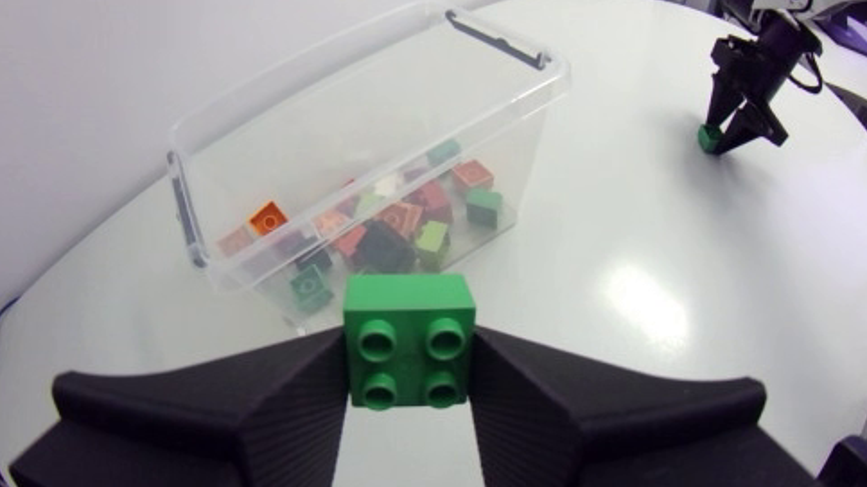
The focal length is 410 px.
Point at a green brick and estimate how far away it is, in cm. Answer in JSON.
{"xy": [410, 333], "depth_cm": 9.4}
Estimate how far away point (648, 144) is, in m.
0.43
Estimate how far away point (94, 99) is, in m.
0.42
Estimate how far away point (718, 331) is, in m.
0.29
